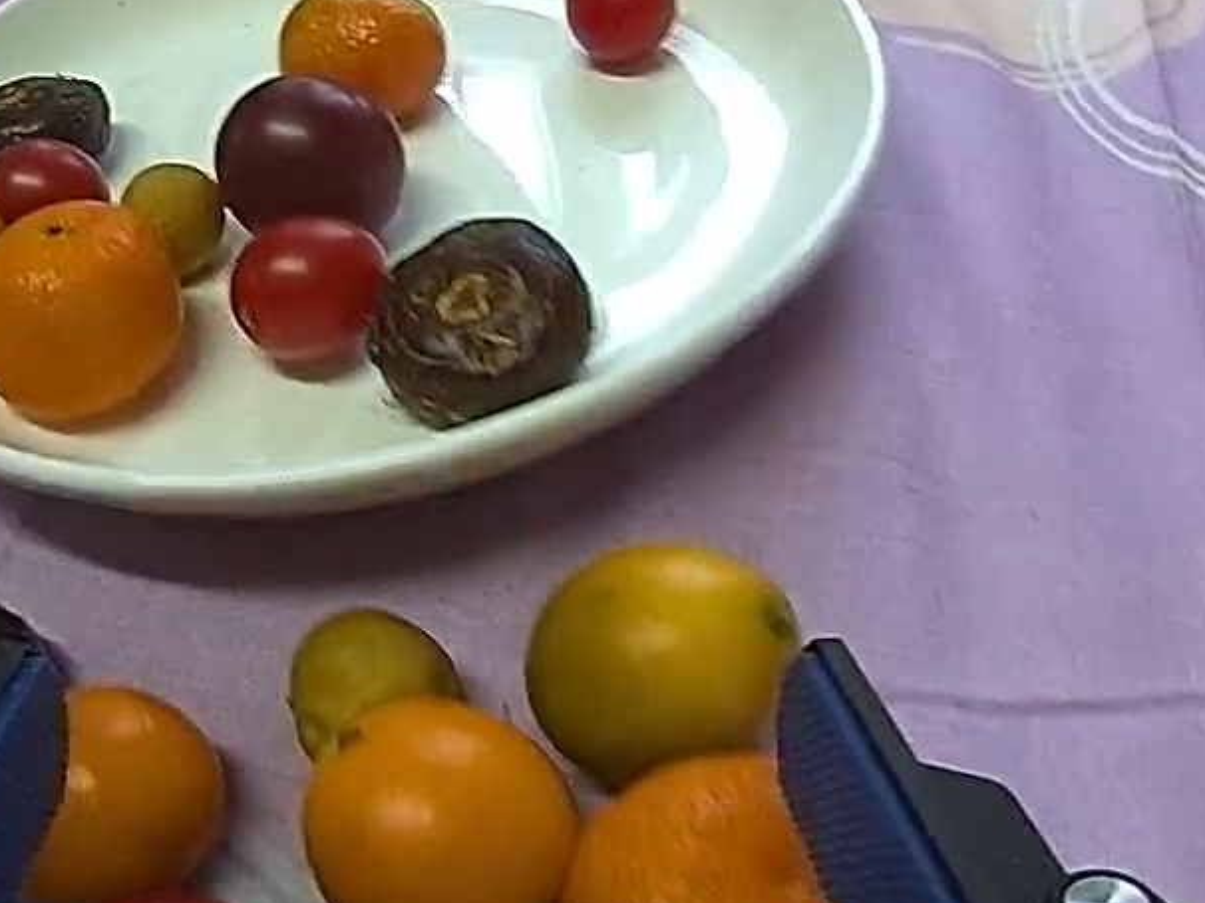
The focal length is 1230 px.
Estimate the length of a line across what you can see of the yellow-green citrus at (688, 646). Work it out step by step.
True size ~ 4.1 cm
Edge pixels: (527, 698), (792, 613)
Size in the image = sqrt((792 - 527)**2 + (698 - 613)**2) = 278 px
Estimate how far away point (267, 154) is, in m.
0.255
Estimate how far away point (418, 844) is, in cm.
14.9
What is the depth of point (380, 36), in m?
0.294
